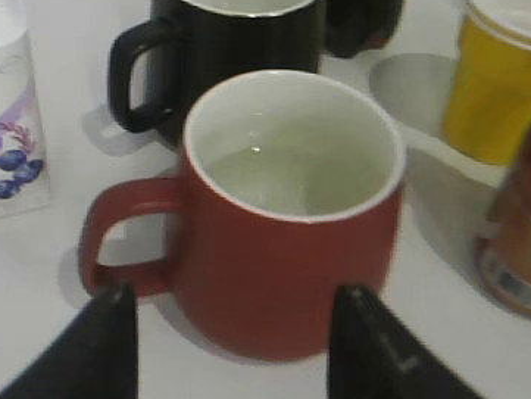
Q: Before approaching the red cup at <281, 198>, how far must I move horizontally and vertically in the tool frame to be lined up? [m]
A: The gripper should go 0.023 metres to the right and 0.051 metres down.
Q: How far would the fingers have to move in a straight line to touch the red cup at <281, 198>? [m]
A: I estimate 0.168 metres.
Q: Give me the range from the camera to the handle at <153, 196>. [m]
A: It's about 0.248 metres away.
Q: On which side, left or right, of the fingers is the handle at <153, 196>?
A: My answer: left.
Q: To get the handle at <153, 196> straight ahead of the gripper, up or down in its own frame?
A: In the gripper's frame, the vertical direction toward the handle at <153, 196> is down.
